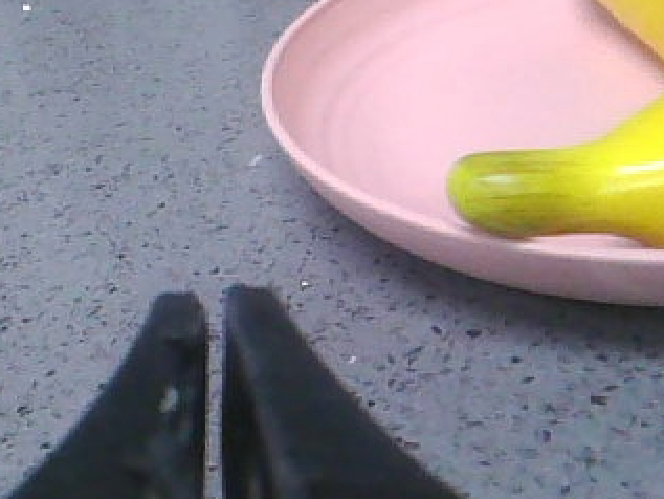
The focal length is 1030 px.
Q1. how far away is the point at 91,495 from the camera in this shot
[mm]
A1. 72 mm, roughly.

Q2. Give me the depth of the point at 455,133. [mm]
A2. It's roughly 306 mm from the lens.

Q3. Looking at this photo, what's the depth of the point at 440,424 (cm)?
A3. 21 cm or so.

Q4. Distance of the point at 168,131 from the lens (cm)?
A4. Around 33 cm.

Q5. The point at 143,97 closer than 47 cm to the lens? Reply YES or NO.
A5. YES

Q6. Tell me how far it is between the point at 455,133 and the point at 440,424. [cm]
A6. Looks like 12 cm.

